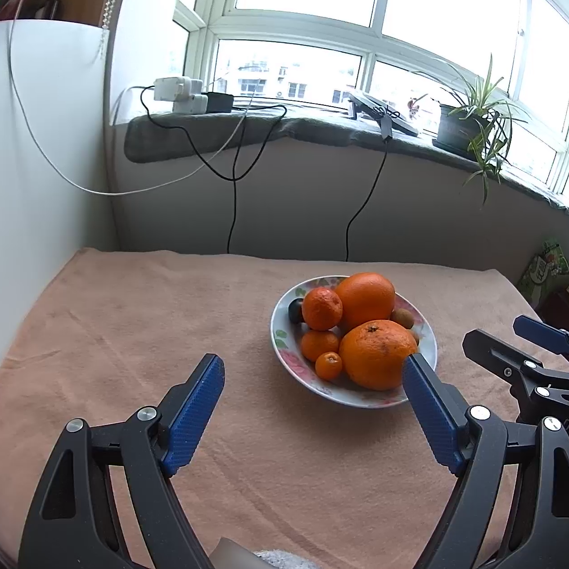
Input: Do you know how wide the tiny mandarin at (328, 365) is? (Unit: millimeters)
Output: roughly 25 millimeters
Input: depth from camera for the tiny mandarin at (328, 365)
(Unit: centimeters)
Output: Its depth is about 23 centimeters.
